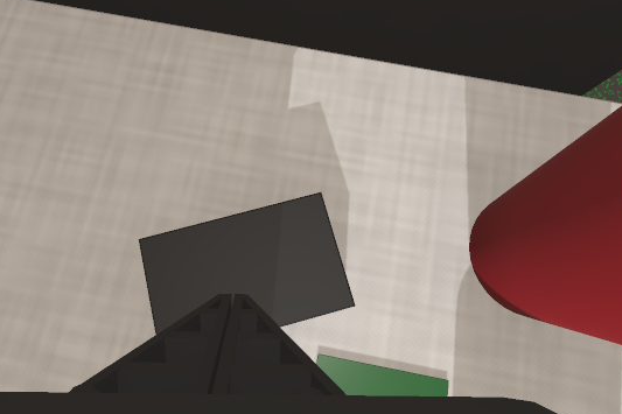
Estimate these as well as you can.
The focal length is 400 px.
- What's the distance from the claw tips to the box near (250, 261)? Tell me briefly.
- Distance from the fingertips to the box near (250, 261): 3 centimeters.
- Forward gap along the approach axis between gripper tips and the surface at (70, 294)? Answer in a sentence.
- Along where the gripper points, the separation between its tips and the surface at (70, 294) is 5 centimeters.
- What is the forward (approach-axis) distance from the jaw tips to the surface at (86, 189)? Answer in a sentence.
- The along-axis distance from the fingertips to the surface at (86, 189) works out to 8 centimeters.
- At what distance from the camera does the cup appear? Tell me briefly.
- The camera is separated from the cup by 10 centimeters.
